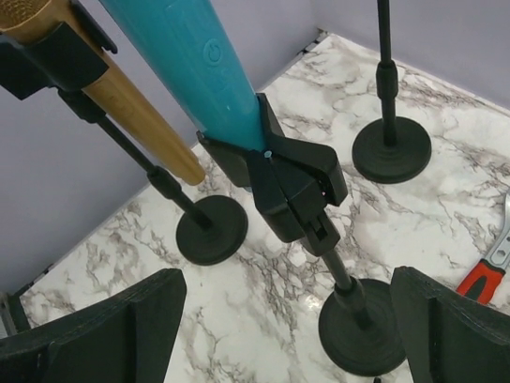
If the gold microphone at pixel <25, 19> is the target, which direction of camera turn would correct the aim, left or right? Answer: left
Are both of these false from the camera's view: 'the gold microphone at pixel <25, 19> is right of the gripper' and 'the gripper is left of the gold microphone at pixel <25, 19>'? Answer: yes
